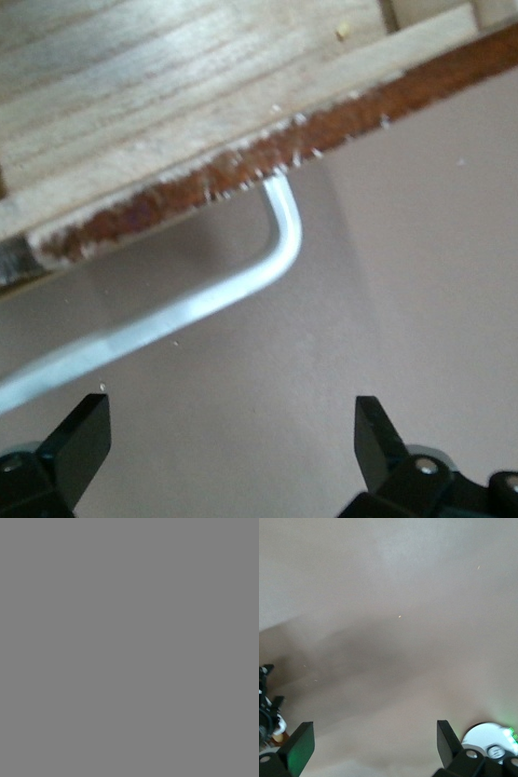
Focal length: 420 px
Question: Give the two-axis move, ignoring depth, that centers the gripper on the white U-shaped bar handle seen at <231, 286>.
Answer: 0.2cm to the right / 5.7cm up

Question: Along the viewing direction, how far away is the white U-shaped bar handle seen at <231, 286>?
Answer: 14.0cm

